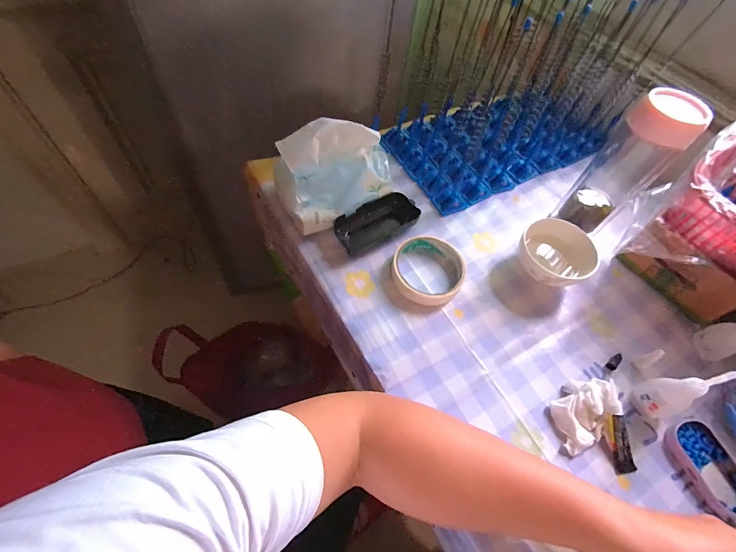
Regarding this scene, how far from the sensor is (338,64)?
630 millimetres

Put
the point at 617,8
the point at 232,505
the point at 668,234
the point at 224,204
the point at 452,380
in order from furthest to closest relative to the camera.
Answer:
1. the point at 224,204
2. the point at 617,8
3. the point at 668,234
4. the point at 452,380
5. the point at 232,505

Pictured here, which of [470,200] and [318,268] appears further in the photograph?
[470,200]

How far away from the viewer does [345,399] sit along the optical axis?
29.7 centimetres

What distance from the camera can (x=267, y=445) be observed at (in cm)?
24.0

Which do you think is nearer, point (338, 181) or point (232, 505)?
point (232, 505)

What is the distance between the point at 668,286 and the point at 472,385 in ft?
0.95

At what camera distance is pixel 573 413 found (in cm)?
34.3

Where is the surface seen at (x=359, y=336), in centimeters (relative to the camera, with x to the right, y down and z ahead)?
(-0.9, 6.5, 37.7)

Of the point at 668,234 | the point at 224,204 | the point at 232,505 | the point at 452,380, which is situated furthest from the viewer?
the point at 224,204

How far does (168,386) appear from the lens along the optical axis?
33.09 inches

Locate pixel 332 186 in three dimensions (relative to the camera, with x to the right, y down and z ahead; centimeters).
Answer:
(-4.3, -10.9, 43.0)

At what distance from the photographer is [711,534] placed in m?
0.23

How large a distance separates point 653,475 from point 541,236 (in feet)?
0.84

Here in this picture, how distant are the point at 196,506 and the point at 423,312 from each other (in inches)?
10.75

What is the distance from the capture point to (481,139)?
56.0 centimetres

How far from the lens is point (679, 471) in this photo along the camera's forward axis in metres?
0.34

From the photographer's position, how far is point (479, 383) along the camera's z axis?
36.6 centimetres

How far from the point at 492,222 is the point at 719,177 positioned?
0.24 m

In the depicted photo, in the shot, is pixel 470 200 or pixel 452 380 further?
pixel 470 200

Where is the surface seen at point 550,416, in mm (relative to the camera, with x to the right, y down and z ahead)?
(182, 140, 352)

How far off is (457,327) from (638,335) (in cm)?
21.5

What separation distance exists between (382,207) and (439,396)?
0.775 feet
